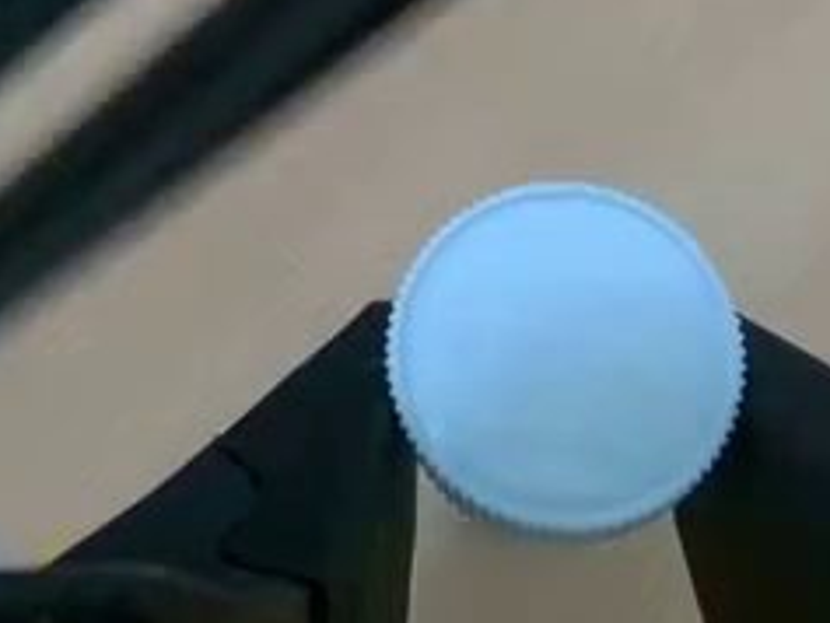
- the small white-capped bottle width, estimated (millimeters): 26
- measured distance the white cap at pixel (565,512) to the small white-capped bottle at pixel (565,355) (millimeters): 11
